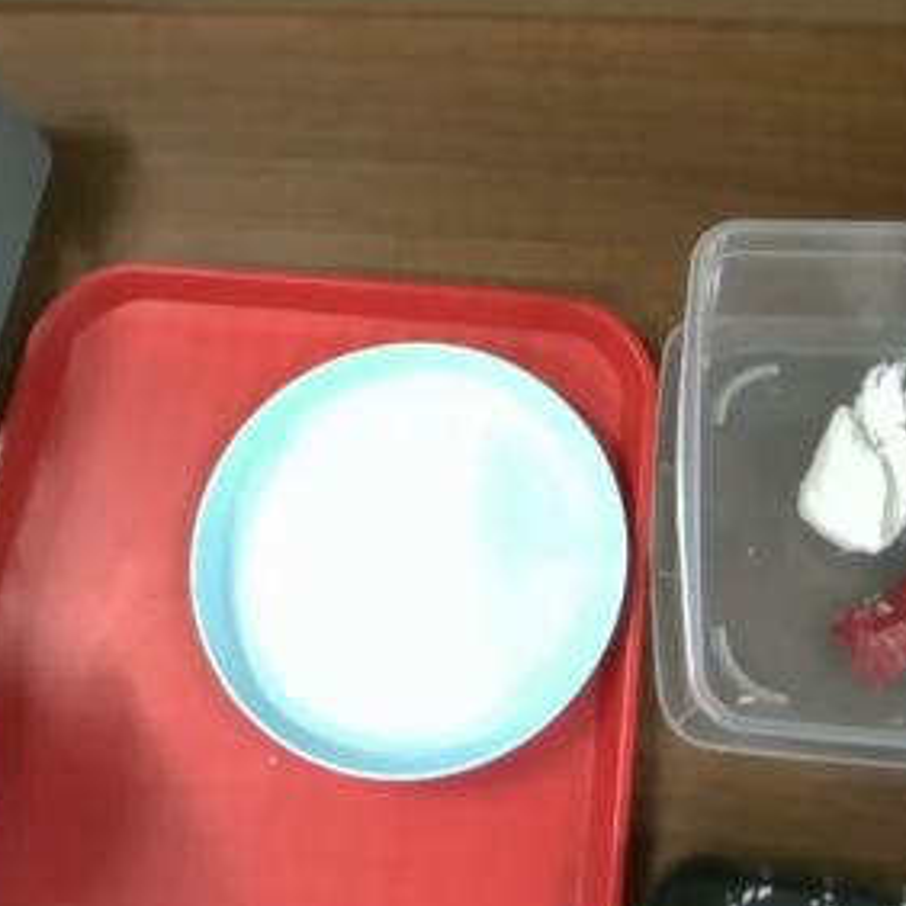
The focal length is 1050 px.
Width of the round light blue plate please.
Approx. 18.4 cm.
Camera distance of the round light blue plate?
Approx. 46.0 cm.
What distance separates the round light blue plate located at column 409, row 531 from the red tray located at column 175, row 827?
Approx. 15.2 cm.
